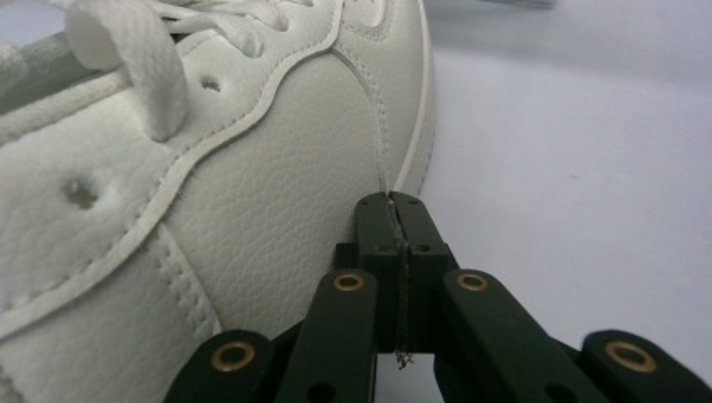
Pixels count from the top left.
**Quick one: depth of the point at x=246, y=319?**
About 7.7 cm

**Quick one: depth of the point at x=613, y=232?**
About 13.4 cm

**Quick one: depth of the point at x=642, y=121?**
About 14.9 cm

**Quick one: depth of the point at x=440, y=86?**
About 17.0 cm

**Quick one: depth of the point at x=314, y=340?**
About 5.7 cm

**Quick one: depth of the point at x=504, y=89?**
About 16.5 cm

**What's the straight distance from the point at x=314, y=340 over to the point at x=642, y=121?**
About 16.4 cm

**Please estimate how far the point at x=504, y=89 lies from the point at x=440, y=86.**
About 2.8 cm

